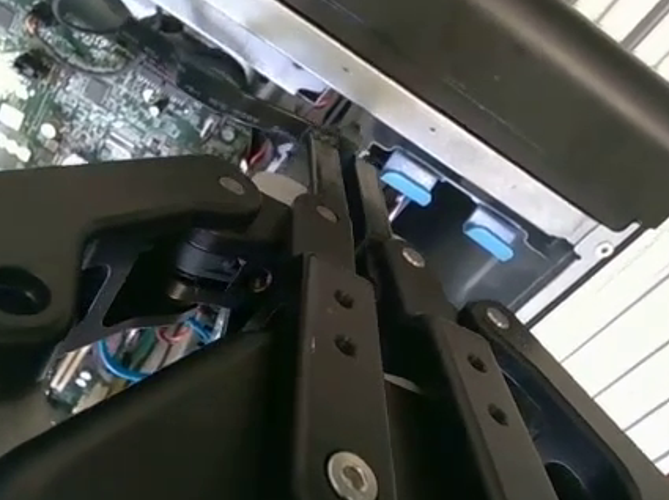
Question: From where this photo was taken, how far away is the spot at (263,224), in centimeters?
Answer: 11.9 centimeters.

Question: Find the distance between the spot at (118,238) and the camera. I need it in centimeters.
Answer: The spot at (118,238) sits about 9.0 centimeters away.

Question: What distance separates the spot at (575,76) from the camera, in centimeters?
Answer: That's 15.5 centimeters.

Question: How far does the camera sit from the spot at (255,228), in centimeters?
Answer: About 11.6 centimeters.

